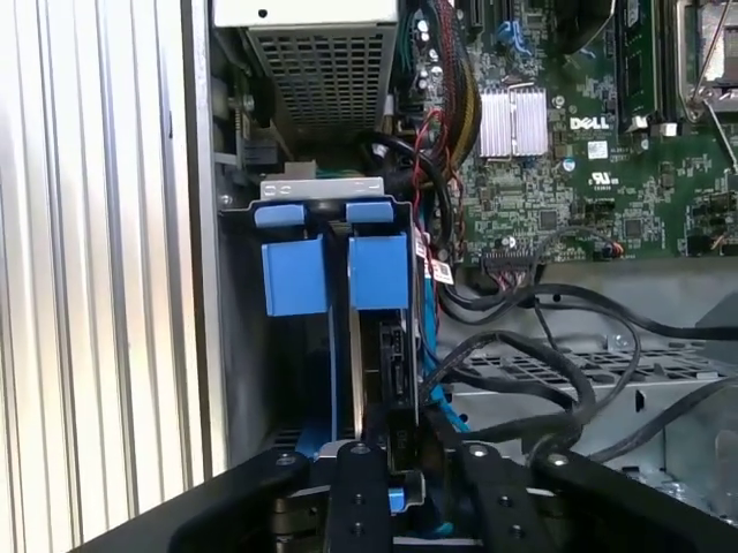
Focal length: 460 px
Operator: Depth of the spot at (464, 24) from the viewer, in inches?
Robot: Depth: 11.7 inches.
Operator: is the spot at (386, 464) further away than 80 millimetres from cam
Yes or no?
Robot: yes
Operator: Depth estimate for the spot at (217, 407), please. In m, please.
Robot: Approximately 0.153 metres.
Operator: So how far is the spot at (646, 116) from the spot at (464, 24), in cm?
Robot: The distance is about 13.1 centimetres.
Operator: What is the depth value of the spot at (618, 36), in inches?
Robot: Approximately 11.7 inches.
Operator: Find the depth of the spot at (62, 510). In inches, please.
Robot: Close to 12.0 inches.
